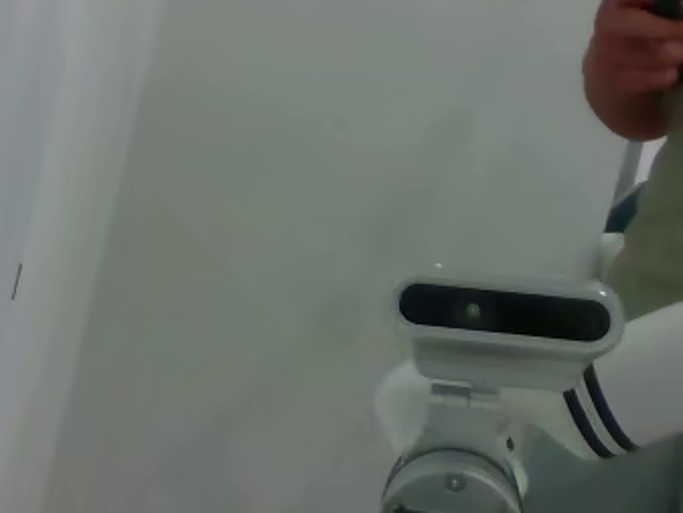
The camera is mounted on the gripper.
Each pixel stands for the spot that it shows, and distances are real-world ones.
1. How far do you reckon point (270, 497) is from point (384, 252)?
40.1 cm.
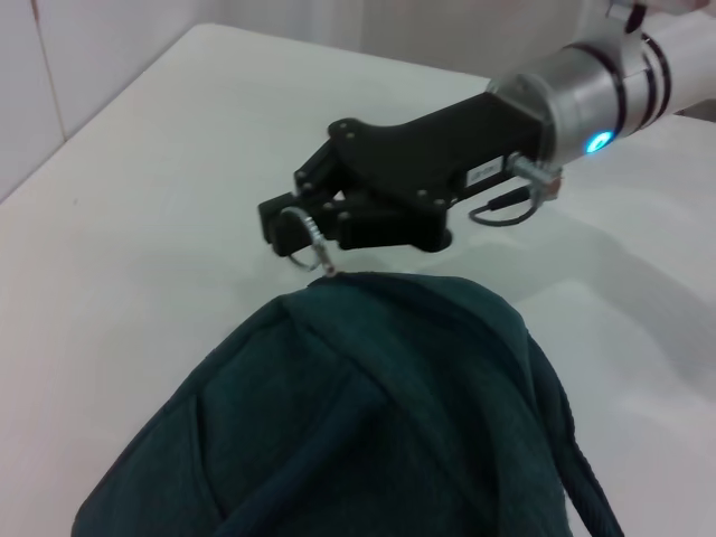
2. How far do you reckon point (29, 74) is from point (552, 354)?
41.8 cm.
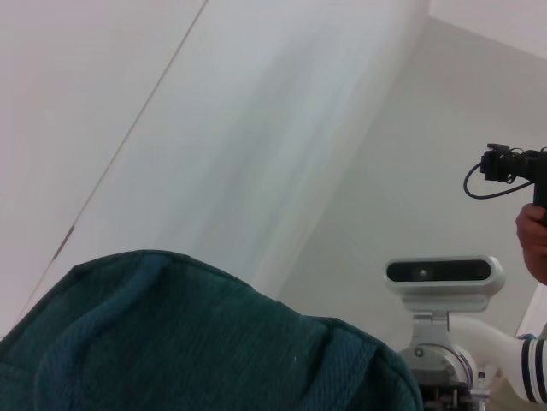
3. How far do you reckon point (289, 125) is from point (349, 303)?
80.5 cm.
